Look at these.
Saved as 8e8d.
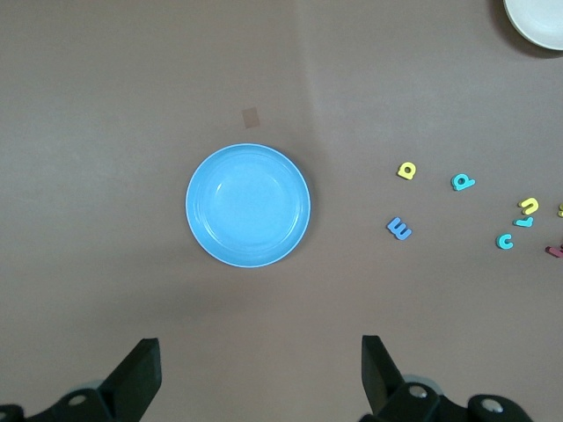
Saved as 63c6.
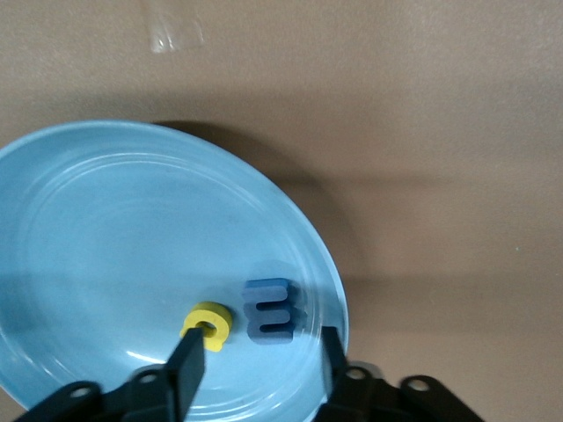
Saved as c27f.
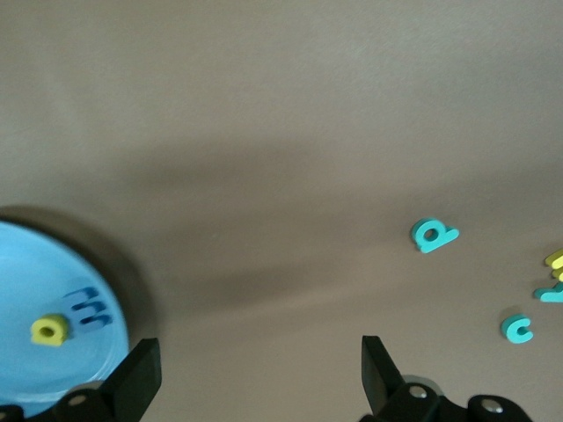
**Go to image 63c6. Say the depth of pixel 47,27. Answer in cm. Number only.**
14.4

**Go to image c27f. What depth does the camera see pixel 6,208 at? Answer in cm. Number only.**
25.9

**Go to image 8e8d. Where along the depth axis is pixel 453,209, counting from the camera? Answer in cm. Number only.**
55.7

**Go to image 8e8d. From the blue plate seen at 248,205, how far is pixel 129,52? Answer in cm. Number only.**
30.6

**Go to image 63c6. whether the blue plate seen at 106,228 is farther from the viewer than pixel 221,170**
yes

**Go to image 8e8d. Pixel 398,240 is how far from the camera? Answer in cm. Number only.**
56.5

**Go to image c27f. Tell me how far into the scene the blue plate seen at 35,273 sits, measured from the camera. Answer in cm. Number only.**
27.2

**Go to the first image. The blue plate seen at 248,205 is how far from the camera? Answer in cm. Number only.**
56.0

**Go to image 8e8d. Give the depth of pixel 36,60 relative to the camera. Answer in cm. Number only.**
54.2

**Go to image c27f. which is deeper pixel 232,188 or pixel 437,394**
pixel 232,188

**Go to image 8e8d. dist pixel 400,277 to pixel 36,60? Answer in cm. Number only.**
69.2

